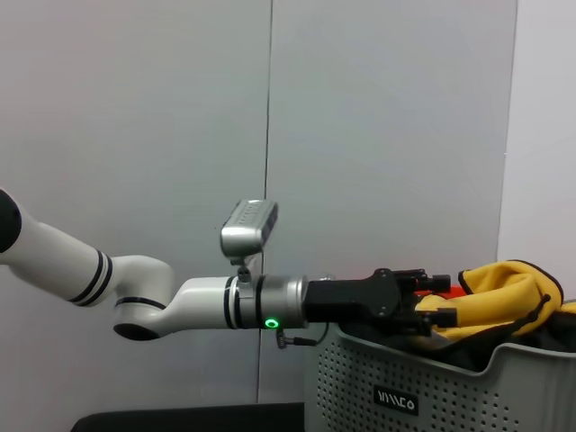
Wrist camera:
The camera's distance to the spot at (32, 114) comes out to 74 cm.
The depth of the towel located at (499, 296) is 56 cm.
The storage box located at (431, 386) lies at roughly 56 cm from the camera.
